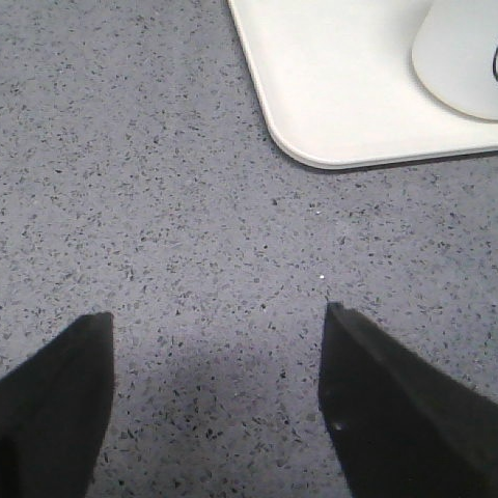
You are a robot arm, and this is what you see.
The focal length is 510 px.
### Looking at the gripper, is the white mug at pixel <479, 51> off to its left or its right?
right

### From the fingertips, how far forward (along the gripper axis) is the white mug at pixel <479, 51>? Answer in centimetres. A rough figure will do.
approximately 20 cm

